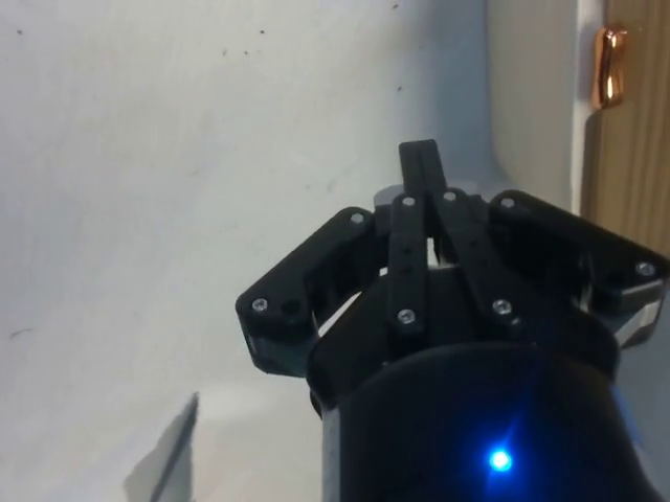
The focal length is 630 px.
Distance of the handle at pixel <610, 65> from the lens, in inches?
About 12.6 inches
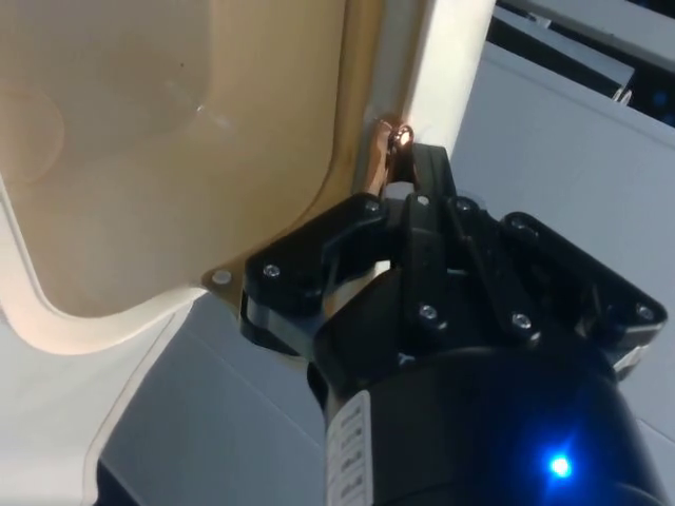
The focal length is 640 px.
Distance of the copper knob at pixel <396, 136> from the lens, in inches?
About 9.4 inches
